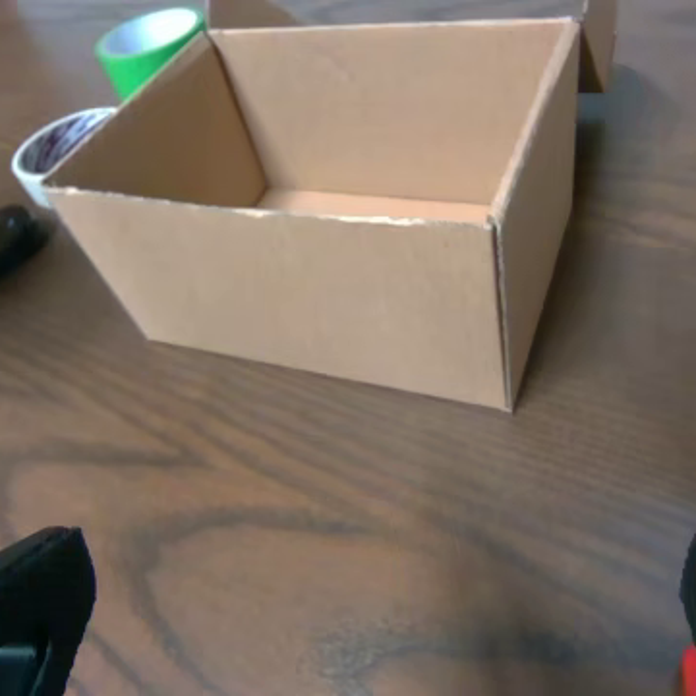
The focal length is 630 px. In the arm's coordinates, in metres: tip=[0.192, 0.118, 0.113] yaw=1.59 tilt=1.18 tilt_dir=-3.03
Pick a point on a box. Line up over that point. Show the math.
Box: at (296, 273)
Going straight down, the gripper lands: below the picture
Error right in the picture ≈ -0.043 m
Error up in the picture ≈ 0.135 m
Picture right, in the arm's axes = (cos(yaw), sin(yaw)) = (cos(1.59), sin(1.59)) = (-0.019, 1.000)
Picture up, in the arm's axes = (-sin(yaw), cos(yaw)) = (-1.000, -0.019)
Move = error right · picture right + error up · picture up = -0.043 · (-0.019, 1.000) + 0.135 · (-1.000, -0.019) = (-0.134, -0.046) m
Target = tip + move = (0.192, 0.118) + (-0.134, -0.046) = (0.058, 0.072) m
Length of the move = √((-0.134)² + (-0.046)²) = 0.142 m
Already lined up (within 0.02 m)? 0.142 ≥ 0.02, so no
